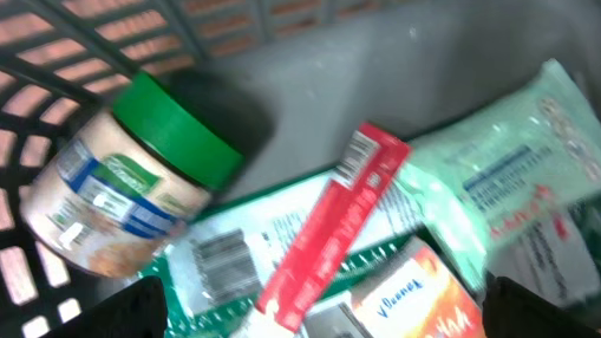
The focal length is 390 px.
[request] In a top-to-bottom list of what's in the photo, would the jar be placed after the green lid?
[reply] yes
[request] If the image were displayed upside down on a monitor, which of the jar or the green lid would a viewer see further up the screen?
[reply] the jar
